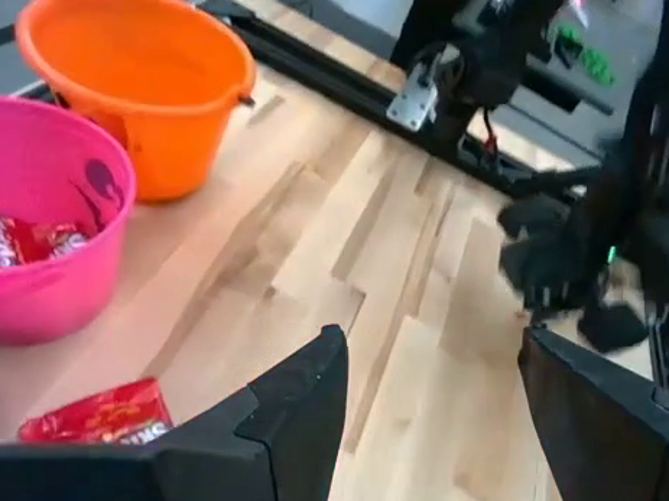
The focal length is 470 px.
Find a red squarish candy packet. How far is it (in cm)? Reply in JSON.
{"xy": [122, 416], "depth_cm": 32.1}
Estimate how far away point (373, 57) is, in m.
0.771
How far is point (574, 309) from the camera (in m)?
0.456
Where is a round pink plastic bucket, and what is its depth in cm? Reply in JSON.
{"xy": [29, 165], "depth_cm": 34.2}
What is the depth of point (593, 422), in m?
0.074
